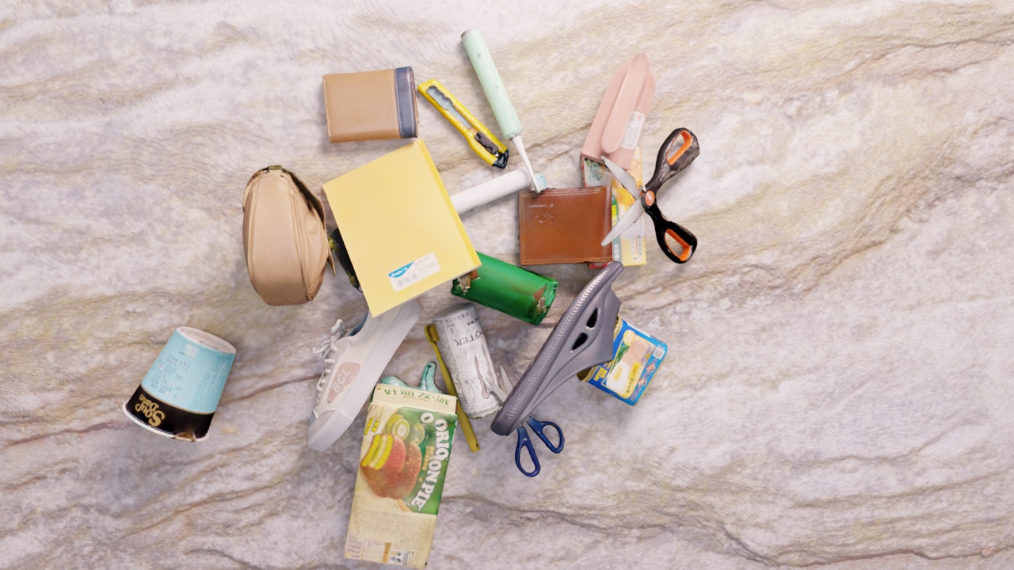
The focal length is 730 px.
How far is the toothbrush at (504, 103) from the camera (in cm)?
92.2
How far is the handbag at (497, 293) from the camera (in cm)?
92.1
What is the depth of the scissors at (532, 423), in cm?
97.7
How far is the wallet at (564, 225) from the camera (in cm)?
94.3
